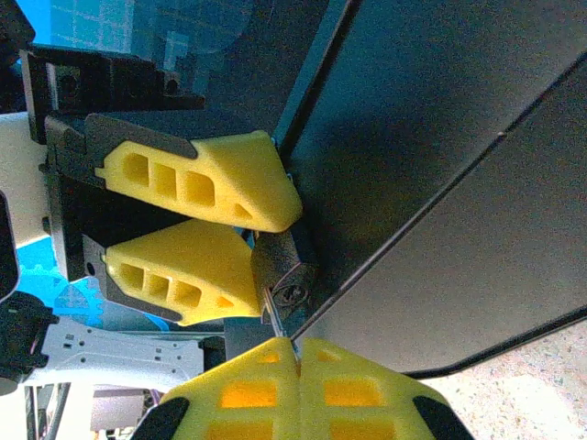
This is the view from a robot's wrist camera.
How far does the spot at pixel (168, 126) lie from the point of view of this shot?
11.5 cm
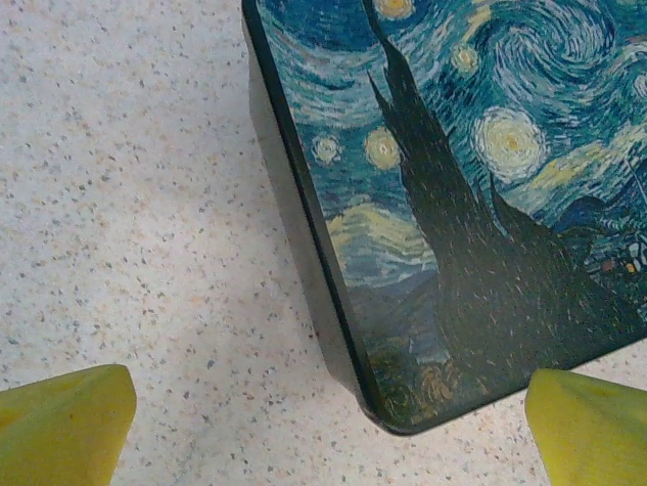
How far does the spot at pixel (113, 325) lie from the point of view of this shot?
20.1 cm
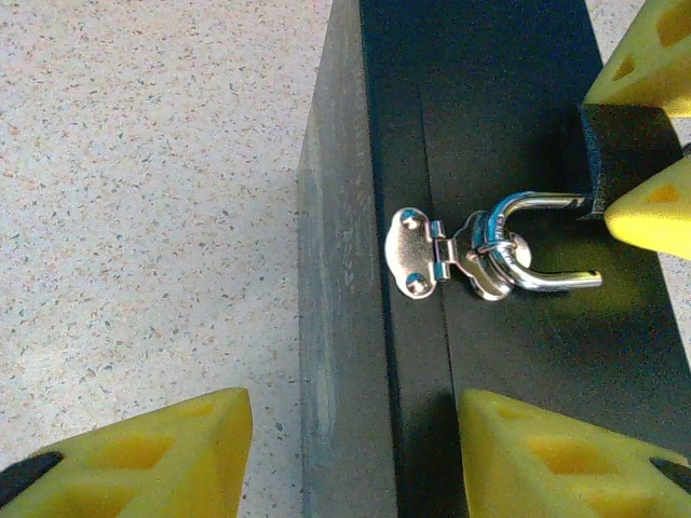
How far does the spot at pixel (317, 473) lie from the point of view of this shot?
18.5 cm
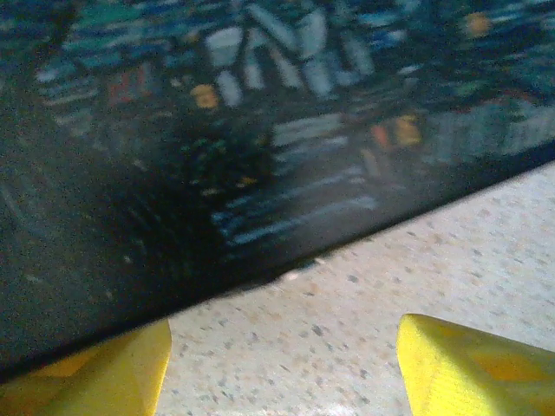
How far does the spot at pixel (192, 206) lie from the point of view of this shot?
4.6 cm
